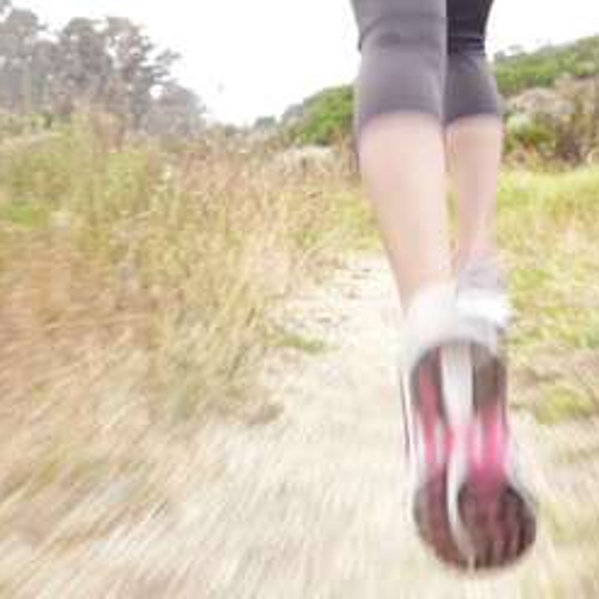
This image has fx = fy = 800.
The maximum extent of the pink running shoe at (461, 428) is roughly 11.0 inches.
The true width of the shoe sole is 3.4 inches.
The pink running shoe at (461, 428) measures 3.8 inches across.
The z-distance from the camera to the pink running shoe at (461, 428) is 30.4 inches.
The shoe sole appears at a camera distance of 29.6 inches.
